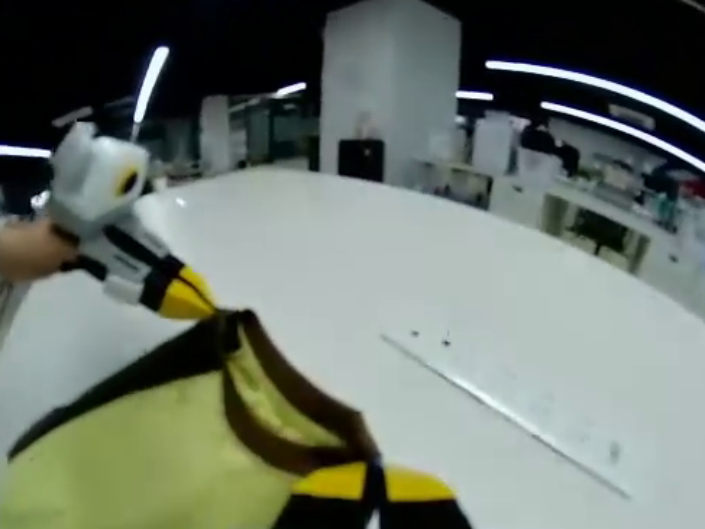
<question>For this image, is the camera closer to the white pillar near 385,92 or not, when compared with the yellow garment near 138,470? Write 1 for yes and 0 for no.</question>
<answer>0</answer>
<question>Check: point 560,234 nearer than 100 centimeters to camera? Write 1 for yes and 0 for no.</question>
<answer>0</answer>
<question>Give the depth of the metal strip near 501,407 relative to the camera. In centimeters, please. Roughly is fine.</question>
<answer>I'd say 21 centimeters.</answer>
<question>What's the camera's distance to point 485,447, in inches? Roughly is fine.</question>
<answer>Maybe 7 inches.</answer>
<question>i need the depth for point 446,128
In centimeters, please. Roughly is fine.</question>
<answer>Close to 287 centimeters.</answer>
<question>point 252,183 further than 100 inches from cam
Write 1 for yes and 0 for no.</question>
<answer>0</answer>
